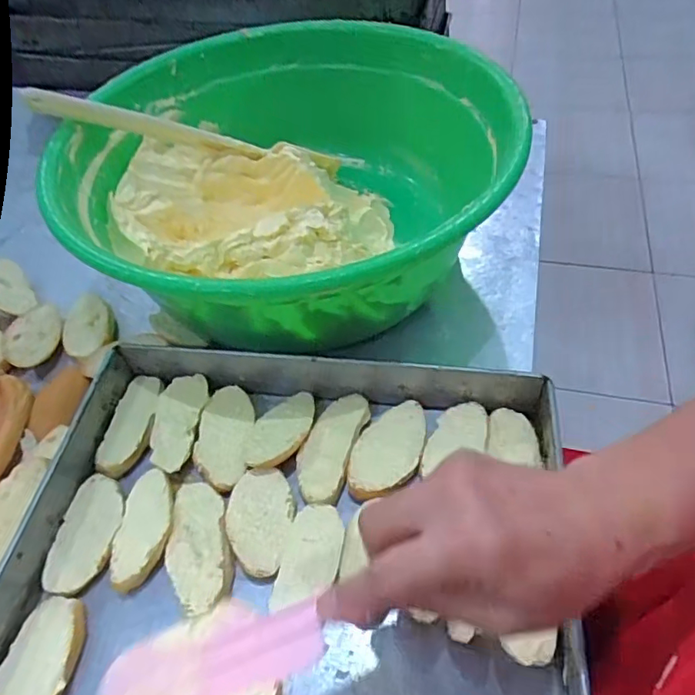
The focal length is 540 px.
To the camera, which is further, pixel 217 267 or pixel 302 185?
pixel 302 185

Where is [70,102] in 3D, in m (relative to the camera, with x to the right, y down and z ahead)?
(-0.256, -0.226, 0.502)

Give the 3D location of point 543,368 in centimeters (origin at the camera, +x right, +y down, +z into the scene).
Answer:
(54.8, 5.9, 152.2)

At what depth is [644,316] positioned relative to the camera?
144.6cm

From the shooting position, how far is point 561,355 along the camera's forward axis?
4.902ft

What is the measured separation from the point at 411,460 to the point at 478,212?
0.189 meters

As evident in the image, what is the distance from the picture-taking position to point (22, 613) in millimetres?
363

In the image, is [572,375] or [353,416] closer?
[353,416]

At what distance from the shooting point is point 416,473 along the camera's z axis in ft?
1.338

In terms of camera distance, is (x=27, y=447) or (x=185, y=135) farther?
(x=185, y=135)

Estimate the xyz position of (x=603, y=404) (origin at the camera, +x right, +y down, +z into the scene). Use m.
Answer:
(0.562, 0.126, 1.191)

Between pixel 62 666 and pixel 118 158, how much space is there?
1.498 ft

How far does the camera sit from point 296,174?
579mm

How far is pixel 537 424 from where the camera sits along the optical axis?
427 mm

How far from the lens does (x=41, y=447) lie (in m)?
0.455

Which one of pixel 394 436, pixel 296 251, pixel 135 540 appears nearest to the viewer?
pixel 135 540

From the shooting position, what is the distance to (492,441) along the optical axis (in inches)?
16.53

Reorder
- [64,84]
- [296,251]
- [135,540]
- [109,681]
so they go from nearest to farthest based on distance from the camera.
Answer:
[109,681]
[135,540]
[296,251]
[64,84]

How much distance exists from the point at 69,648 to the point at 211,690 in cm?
17.8

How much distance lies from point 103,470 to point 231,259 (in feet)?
0.649

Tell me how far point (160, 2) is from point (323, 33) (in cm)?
33.9

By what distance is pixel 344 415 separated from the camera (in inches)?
17.61

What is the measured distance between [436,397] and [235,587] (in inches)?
8.25
